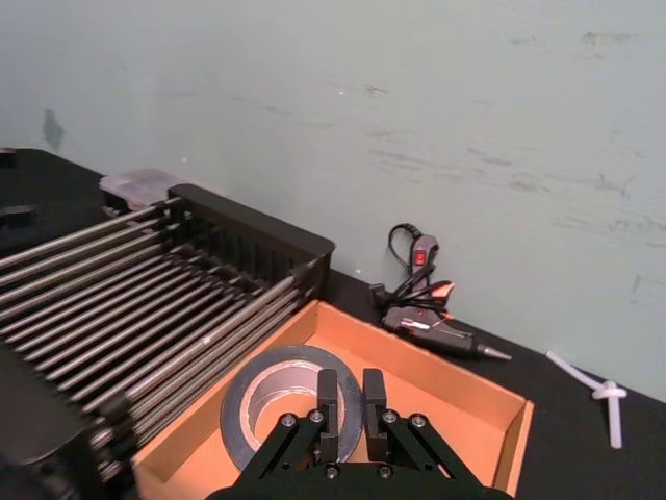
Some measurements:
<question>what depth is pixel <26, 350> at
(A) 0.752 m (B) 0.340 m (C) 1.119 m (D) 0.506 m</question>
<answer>B</answer>
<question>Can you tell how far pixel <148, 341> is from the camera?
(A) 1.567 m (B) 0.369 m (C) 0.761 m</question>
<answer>B</answer>
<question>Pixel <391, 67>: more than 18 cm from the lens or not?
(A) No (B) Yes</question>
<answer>B</answer>
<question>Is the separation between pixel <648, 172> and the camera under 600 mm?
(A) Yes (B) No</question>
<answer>A</answer>
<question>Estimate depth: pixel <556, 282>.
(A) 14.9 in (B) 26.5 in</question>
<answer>A</answer>
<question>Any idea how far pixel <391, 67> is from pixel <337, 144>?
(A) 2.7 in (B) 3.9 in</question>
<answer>B</answer>
